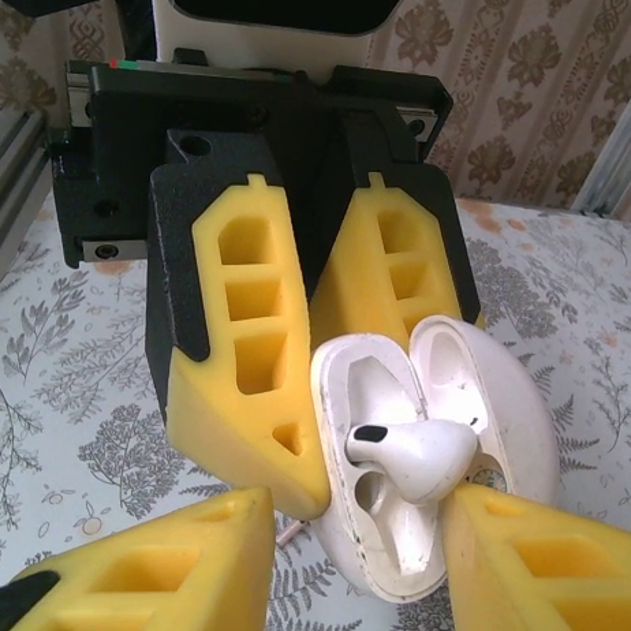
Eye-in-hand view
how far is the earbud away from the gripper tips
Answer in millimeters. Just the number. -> 18
